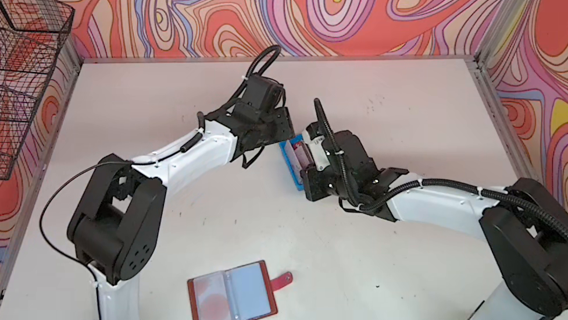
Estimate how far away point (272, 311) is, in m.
0.800
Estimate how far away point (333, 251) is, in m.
0.885
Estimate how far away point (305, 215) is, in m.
0.931
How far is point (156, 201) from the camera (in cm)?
49.4
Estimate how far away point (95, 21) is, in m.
1.178
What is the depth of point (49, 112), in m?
1.130
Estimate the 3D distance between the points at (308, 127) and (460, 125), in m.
0.486
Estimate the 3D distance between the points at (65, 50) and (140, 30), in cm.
22.4
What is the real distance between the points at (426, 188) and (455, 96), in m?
0.642
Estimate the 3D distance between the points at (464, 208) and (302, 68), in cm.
78.6
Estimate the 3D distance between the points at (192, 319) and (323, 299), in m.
0.250
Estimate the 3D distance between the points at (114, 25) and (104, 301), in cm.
81.8
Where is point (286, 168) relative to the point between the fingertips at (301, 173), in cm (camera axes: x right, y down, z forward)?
-3.0, -0.1, 5.6
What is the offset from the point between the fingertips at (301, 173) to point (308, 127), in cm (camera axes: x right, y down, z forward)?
0.8, -10.5, -8.1
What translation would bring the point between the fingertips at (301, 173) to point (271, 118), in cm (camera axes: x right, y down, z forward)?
-6.7, -12.3, -9.6
